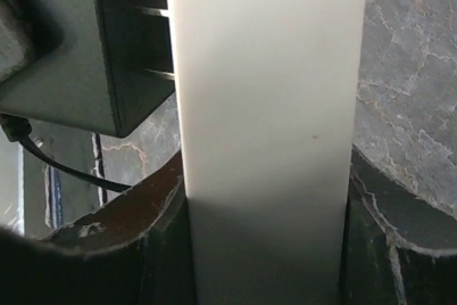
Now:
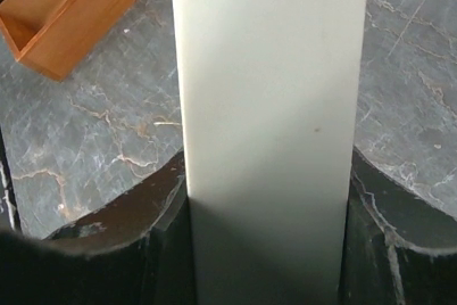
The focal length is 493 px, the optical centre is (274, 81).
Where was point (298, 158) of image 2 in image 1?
moved
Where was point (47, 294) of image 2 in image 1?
on the gripper
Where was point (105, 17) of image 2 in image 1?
out of view
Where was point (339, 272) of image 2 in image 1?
on the gripper
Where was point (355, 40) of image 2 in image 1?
moved
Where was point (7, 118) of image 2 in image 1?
hidden
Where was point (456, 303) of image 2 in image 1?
on the gripper
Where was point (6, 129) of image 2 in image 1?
hidden
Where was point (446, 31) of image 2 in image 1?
out of view
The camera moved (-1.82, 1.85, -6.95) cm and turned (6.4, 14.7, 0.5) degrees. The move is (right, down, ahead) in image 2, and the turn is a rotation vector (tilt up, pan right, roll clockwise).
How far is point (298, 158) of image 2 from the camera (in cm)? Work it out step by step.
Match in image 1: it moved, so can't triangulate
Depth by eye: about 9.0 cm
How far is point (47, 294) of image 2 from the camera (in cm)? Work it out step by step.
Match in image 1: it moves with the camera, so can't triangulate
Depth by eye: about 4.5 cm
